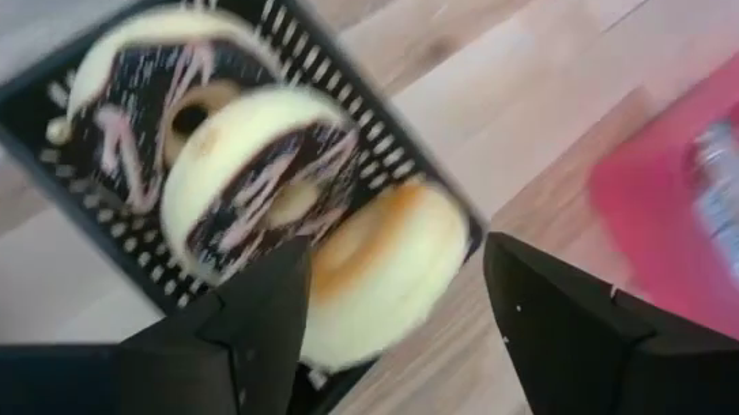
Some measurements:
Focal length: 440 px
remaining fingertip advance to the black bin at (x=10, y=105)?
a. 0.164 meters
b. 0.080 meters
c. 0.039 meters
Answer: c
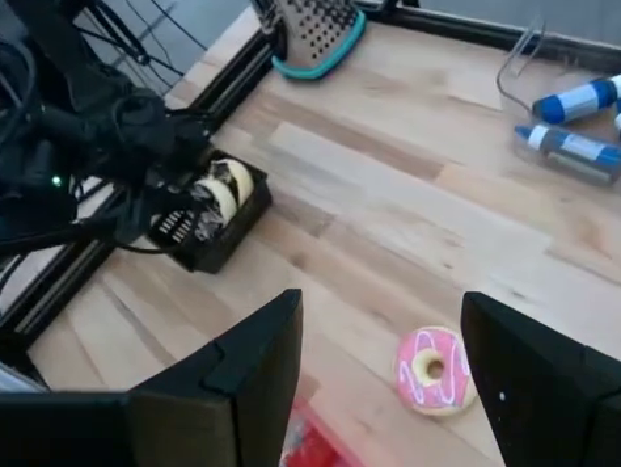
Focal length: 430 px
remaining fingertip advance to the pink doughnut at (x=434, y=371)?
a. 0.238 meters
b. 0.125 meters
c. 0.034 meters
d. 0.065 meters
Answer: a
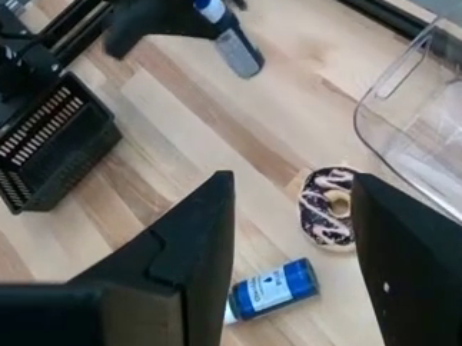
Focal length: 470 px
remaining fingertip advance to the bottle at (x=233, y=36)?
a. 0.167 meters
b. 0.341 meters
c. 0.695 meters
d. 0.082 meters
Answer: b
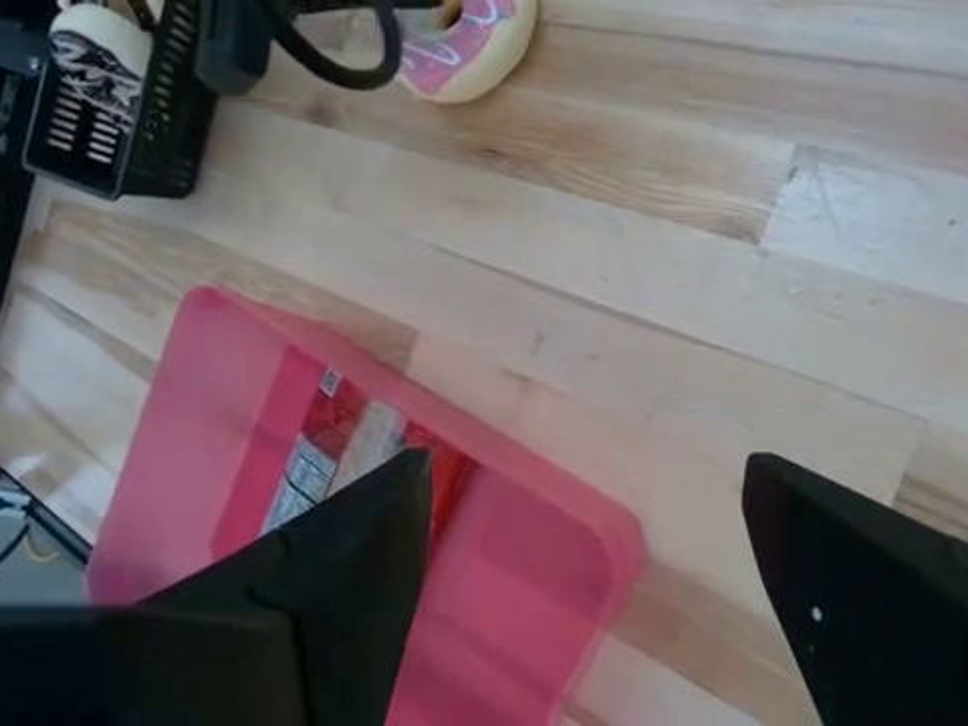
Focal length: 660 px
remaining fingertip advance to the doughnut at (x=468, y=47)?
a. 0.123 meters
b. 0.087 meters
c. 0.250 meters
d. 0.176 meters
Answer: c
